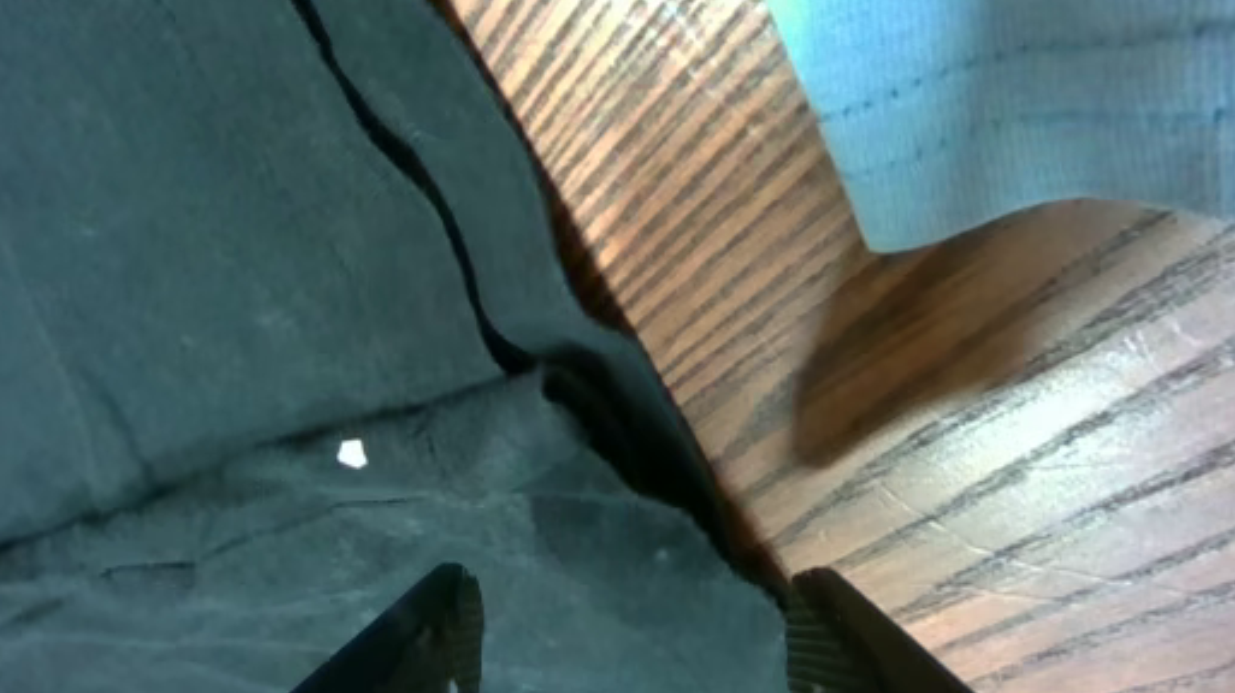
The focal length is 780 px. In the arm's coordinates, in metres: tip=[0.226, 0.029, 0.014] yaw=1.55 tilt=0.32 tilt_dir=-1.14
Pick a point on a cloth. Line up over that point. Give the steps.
Cloth: at (1132, 46)
Where the gripper would land: (677, 477)
Offset right in the image: about 0.038 m
Offset up in the image: about 0.066 m
Image right, in the arm's axes = (cos(yaw), sin(yaw)) = (cos(1.55), sin(1.55)) = (0.021, 1.000)
Image up, in the arm's axes = (-sin(yaw), cos(yaw)) = (-1.000, 0.021)
Move = offset right * image right + offset up * image up = 0.038 * (0.021, 1.000) + 0.066 * (-1.000, 0.021) = (-0.065, 0.039) m
New position = tip + move = (0.226, 0.029) + (-0.065, 0.039) = (0.161, 0.068) m
Distance to move = sqrt((-0.065)^2 + 0.039^2) = 0.076 m
Lined up before the move (within 0.02 m)? 0.076 >= 0.02, so no
